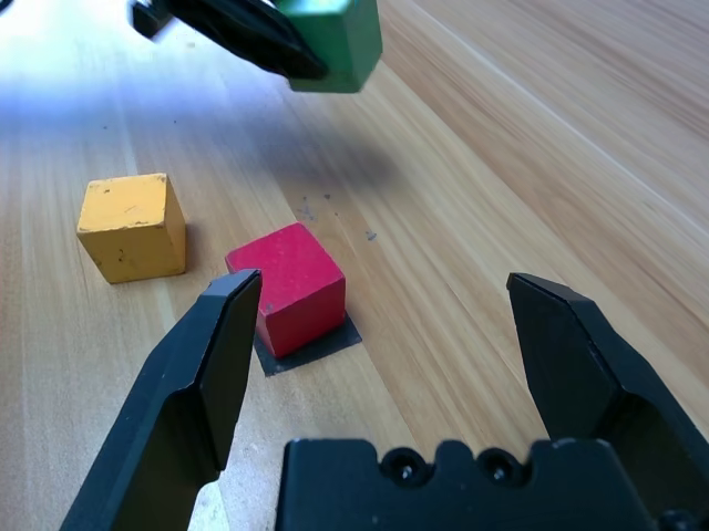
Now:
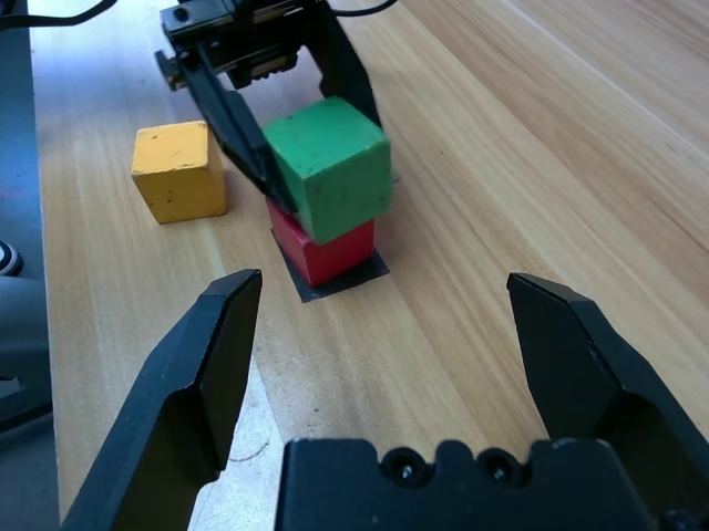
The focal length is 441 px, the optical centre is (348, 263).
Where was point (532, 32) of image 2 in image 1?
[507, 88]
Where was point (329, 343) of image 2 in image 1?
[293, 425]
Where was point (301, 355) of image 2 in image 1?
[261, 440]
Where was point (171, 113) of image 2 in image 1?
[133, 161]
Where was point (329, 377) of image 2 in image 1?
hidden
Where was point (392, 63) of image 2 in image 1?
[368, 115]
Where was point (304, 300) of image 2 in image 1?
[267, 373]
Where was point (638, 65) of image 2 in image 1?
[612, 124]
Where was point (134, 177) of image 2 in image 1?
[80, 235]
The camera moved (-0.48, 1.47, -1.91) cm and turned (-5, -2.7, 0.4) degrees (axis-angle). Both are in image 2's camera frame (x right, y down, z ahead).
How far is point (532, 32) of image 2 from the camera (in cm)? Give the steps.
Same point in image 1: (507, 88)
Lens distortion: small
Without the rotation = (507, 88) rotated by (5, 2.7, -0.4) degrees = (537, 37)
Parallax in x = 537 - 532 = 5 px, too small to triangulate
Estimated depth ≈ 36.8 cm
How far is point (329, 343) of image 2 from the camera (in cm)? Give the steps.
Same point in image 1: (293, 425)
Lens distortion: small
Without the rotation = (293, 425) rotated by (5, 2.7, -0.4) degrees = (316, 382)
Parallax in y = 382 - 343 = 39 px
Pixels from centre = 382 - 263 = 119 px
Depth = (focal length * move down - pixels from centre * move ahead) / parallax = (441 * 1.47 - 119 * (-1.91)) / 39 = (648.27 - (-227.29)) / 39 = 875.56 / 39 = 22.5 cm
